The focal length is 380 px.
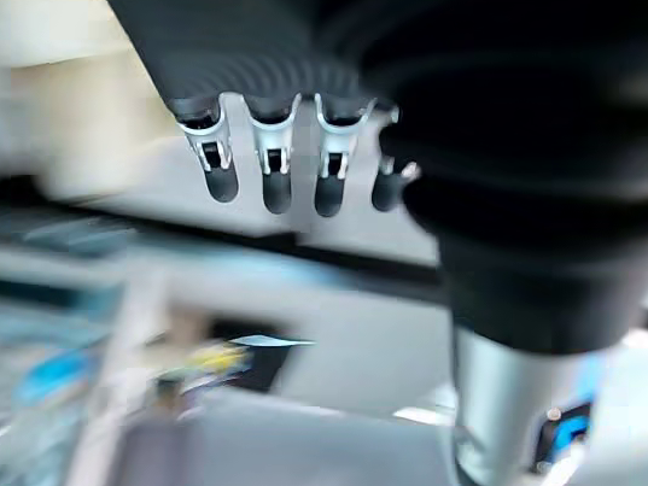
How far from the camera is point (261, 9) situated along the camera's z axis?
91 mm

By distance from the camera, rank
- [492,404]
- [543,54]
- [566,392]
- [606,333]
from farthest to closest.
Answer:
[492,404] → [566,392] → [606,333] → [543,54]

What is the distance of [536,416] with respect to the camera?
0.164m

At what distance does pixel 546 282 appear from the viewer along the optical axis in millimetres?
75

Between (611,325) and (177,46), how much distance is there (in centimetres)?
11.5

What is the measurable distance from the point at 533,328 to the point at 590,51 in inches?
2.46

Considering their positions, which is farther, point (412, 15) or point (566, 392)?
point (566, 392)

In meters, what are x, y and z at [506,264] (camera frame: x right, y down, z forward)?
(0.035, 0.004, 0.073)

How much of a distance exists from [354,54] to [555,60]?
0.029 meters

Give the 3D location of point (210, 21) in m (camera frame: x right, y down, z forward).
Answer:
(-0.027, -0.052, 0.093)

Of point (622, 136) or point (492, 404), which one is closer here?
point (622, 136)

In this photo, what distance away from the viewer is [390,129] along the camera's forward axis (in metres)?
0.071

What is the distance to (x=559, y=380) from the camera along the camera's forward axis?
14.2 cm

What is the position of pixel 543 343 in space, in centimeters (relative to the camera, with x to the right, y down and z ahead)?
(5.7, 2.6, 9.6)

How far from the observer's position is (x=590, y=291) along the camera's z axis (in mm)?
72

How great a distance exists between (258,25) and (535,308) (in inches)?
3.53

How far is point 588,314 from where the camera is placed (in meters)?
0.077

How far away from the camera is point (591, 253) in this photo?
0.062 m

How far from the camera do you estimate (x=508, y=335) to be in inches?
3.88

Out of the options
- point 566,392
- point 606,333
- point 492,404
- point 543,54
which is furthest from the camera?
point 492,404

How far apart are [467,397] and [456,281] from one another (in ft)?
0.402

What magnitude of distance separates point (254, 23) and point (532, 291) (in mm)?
87

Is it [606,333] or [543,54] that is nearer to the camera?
[543,54]
